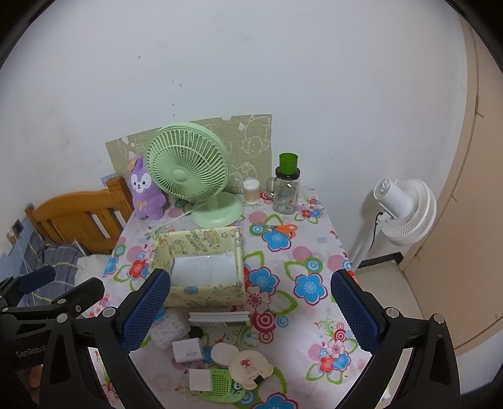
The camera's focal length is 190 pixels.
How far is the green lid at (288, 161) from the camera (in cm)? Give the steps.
Actual span ≈ 6.4 cm
Edge pixels: (288, 152), (288, 175)
Span in the image = 175 − 152 = 23 px
Depth = focal length × actual span ÷ span in the image = 190 × 6.4 ÷ 23 = 52.9 cm
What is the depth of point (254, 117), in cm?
54.4
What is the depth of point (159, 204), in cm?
60.7
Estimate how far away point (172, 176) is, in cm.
41.7
